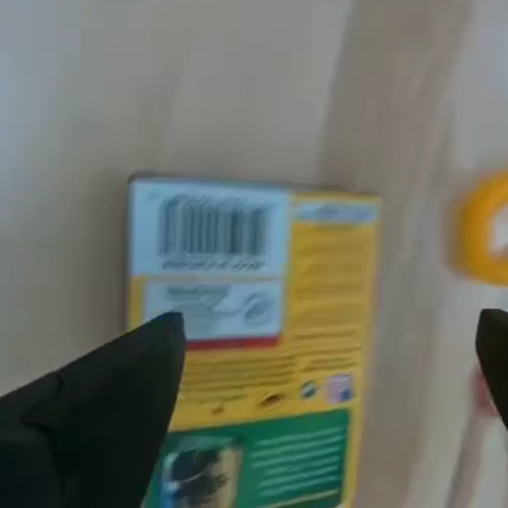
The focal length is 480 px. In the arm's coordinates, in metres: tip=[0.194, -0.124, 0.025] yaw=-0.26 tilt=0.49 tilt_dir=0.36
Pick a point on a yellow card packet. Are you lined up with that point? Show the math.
Yellow card packet: pixel (249, 333)
Going straight down, the gripper lands at: (293, 311)
Error right in the image ≈ -0.013 m
Error up in the image ≈ -0.005 m
Image right, in the arm's axes = (cos(yaw), sin(yaw)) = (cos(-0.26), sin(-0.26)) = (0.966, -0.257)
Image up, in the arm's axes = (-sin(yaw), cos(yaw)) = (0.257, 0.966)
Move = error right × image right + error up × image up = -0.013 × (0.966, -0.257) + (-0.005) × (0.257, 0.966) = (-0.014, -0.001) m
New position = tip + move = (0.194, -0.124) + (-0.014, -0.001) = (0.180, -0.125) m
Distance to move = √((-0.014)² + (-0.001)²) = 0.014 m
Lined up (within 0.02 m)? 0.014 < 0.02, so yes
